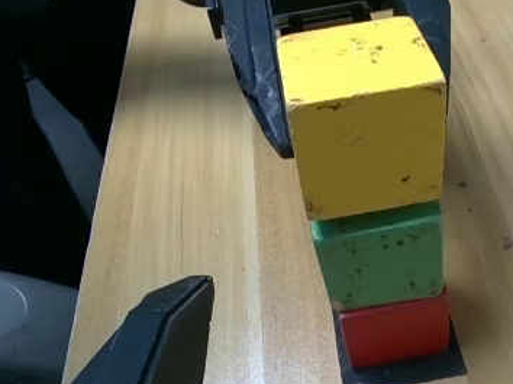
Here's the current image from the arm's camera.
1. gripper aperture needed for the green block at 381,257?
3.9 cm
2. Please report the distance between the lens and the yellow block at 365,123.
14.5 cm
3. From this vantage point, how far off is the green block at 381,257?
18.0 cm
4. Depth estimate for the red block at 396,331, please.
21.2 cm
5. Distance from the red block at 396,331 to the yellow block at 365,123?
9.1 cm
